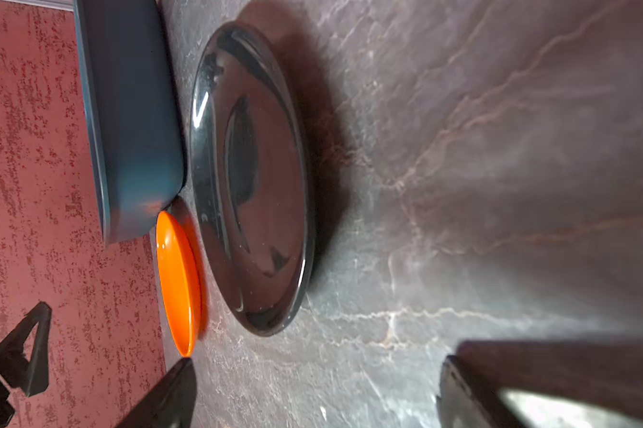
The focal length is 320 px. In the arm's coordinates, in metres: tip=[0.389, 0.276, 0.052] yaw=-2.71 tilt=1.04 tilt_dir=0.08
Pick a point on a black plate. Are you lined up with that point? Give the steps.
Black plate: pixel (252, 174)
Where the gripper would land if it went straight down: (394, 338)
Error right in the image ≈ -0.094 m
Error up in the image ≈ 0.047 m
Image right, in the arm's axes = (cos(yaw), sin(yaw)) = (cos(-2.71), sin(-2.71)) = (-0.908, -0.418)
Image up, in the arm's axes = (-sin(yaw), cos(yaw)) = (0.418, -0.908)
Move = error right · image right + error up · image up = -0.094 · (-0.908, -0.418) + 0.047 · (0.418, -0.908) = (0.105, -0.003) m
Target = tip + move = (0.389, 0.276) + (0.105, -0.003) = (0.494, 0.273) m
Length of the move = √(0.105² + (-0.003)²) = 0.105 m
Lined up (within 0.02 m)? 0.105 ≥ 0.02, so no
